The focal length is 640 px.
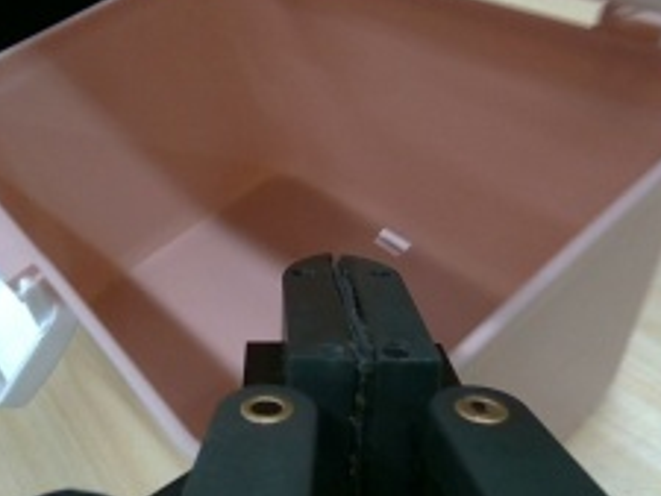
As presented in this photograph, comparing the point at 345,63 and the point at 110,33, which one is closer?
the point at 110,33

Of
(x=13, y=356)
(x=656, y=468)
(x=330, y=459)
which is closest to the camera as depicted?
(x=330, y=459)

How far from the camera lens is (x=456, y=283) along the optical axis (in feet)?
0.958

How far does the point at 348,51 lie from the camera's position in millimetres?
266

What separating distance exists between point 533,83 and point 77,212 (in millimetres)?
192

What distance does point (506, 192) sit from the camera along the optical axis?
0.247m

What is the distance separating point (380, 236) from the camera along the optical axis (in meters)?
0.317

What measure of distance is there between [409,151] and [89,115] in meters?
0.135

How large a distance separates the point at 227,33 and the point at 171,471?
19.1cm

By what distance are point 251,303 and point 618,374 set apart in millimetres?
157

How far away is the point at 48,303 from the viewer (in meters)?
0.160

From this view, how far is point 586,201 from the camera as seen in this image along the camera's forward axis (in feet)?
0.720

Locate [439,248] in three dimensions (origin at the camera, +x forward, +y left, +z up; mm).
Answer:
(298, -49, 0)

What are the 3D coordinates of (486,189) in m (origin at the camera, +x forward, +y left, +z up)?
(0.255, -0.060, 0.023)

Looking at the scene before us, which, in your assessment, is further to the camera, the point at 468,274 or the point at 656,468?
the point at 468,274

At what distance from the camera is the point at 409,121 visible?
10.42 inches

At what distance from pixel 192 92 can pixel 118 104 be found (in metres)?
0.037

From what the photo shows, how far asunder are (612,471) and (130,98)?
0.235m

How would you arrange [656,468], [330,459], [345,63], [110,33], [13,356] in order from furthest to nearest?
[345,63] > [110,33] > [656,468] > [13,356] > [330,459]

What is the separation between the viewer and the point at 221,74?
0.297 metres

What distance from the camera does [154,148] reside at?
0.949 ft

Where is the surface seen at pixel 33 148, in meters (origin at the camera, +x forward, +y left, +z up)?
(0.247, 0.119, 0.040)

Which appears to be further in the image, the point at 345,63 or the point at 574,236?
the point at 345,63
